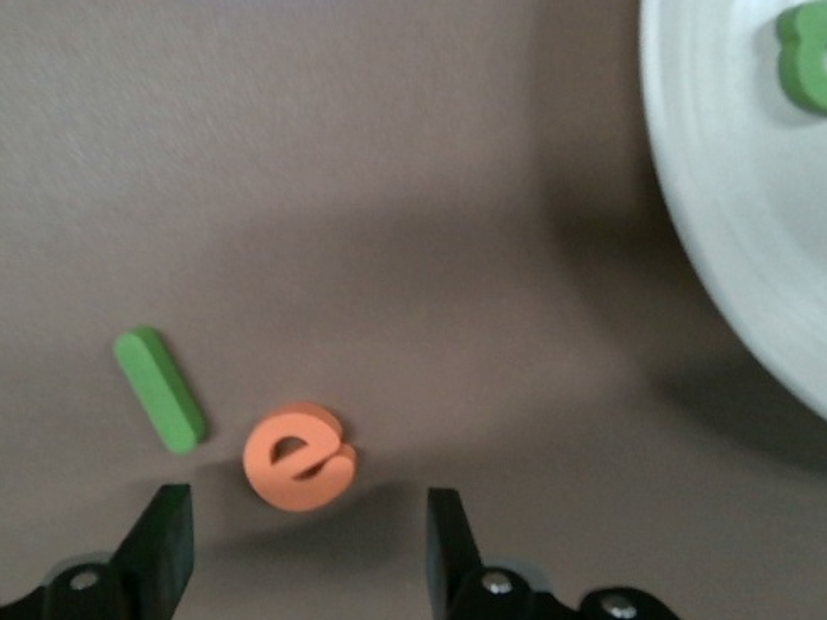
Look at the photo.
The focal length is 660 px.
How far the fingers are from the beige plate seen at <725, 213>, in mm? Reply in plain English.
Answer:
Right now, the beige plate seen at <725, 213> is 121 millimetres from the gripper tips.
